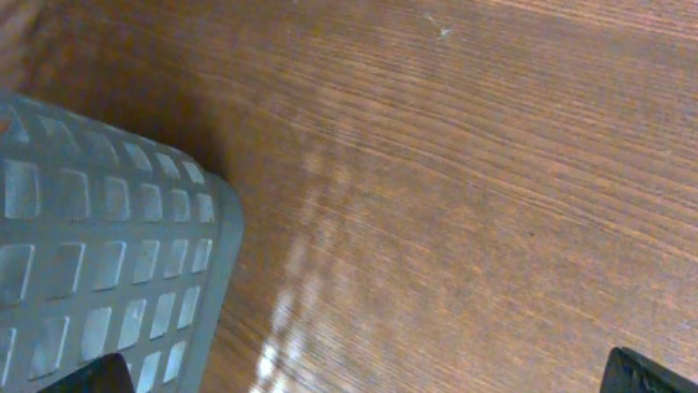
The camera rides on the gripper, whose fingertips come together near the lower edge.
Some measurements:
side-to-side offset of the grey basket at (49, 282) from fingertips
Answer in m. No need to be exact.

Lining my fingers up with the grey basket at (49, 282) takes a sideways move of 0.13 m to the left.

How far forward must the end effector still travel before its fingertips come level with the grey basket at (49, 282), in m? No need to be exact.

To be level with the grey basket at (49, 282), the gripper must still advance 0.09 m.

